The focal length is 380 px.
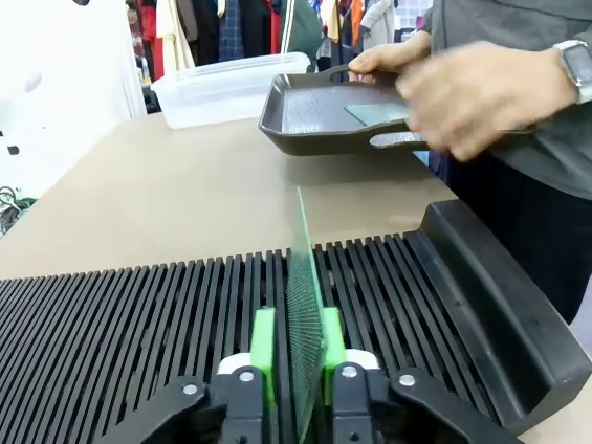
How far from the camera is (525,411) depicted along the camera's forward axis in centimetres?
14.6

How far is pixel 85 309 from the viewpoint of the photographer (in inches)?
9.95

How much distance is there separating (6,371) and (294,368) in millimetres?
204

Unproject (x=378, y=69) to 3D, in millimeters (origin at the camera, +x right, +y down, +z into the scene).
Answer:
(146, -269, 621)

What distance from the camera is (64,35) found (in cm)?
154.5

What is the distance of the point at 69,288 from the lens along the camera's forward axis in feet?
0.91

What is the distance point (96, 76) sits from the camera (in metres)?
1.68

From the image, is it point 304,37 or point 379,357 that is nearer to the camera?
point 379,357

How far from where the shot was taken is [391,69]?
0.62m

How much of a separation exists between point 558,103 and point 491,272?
0.17 meters

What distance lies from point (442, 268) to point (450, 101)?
0.13 m

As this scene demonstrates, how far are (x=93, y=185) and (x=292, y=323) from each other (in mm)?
464

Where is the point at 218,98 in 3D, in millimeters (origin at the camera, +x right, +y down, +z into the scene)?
(-153, -245, 713)

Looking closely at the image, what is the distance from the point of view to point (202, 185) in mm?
477

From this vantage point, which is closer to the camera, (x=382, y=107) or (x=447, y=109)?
(x=447, y=109)

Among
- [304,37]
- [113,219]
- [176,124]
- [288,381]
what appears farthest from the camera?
[304,37]

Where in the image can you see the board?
(304,332)

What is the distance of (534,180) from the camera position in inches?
15.08
